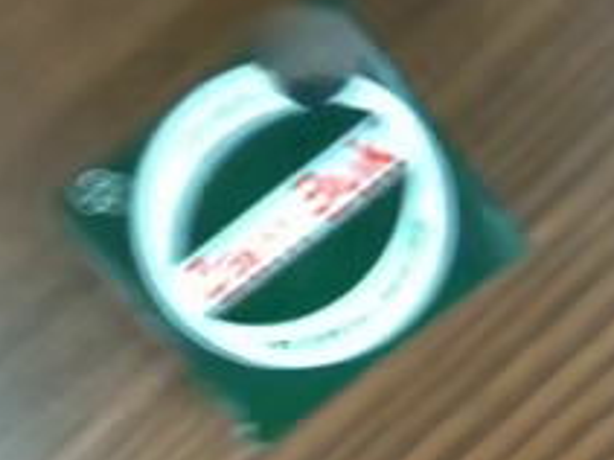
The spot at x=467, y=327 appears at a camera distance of twenty centimetres.
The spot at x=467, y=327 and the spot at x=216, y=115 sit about seven centimetres from each other.
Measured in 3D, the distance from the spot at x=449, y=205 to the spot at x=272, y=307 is four centimetres.
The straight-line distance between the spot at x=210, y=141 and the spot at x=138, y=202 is two centimetres.
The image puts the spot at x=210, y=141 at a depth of seventeen centimetres.
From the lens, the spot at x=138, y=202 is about seventeen centimetres away.
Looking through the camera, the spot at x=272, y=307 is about seventeen centimetres away.
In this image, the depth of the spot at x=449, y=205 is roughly seventeen centimetres.
